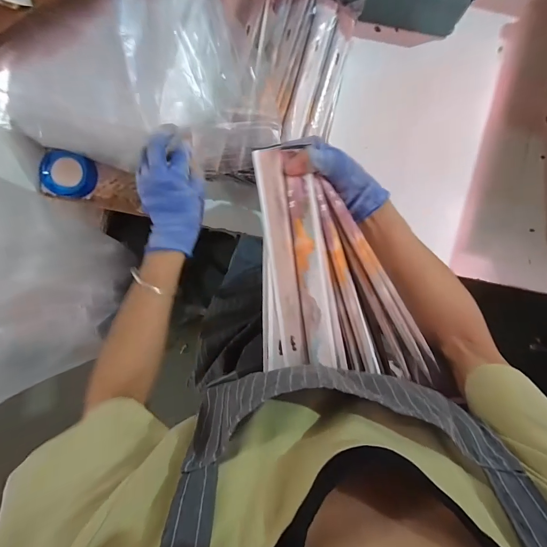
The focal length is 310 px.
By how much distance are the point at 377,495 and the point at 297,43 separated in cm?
51.4

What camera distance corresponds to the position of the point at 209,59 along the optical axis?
389mm

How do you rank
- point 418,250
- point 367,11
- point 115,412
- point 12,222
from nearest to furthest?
point 115,412 < point 418,250 < point 12,222 < point 367,11

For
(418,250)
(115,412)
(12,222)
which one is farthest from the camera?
(12,222)

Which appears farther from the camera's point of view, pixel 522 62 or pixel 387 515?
pixel 522 62

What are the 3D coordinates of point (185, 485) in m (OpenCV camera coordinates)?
(-0.052, 0.127, 0.198)

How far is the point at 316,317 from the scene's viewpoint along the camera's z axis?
0.31 metres

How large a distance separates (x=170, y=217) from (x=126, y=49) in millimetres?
200

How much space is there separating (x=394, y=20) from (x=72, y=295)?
2.048 ft

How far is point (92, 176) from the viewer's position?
0.48 metres

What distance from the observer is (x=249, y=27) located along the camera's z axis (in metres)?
0.43

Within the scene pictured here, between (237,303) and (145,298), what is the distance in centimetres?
15.2

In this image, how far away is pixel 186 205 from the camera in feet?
1.25

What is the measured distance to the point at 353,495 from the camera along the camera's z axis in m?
0.19

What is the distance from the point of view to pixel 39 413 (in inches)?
39.00

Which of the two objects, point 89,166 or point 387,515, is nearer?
point 387,515

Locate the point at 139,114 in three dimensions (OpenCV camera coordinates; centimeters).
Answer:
(-16.0, -19.2, 37.5)

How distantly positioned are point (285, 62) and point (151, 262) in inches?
12.91

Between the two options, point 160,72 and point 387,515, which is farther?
point 160,72

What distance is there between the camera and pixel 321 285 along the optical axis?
31.5cm

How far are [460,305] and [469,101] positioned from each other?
0.37 meters

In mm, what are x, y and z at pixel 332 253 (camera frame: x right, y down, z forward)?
(62, -21, 318)

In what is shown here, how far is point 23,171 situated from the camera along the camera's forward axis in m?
0.44
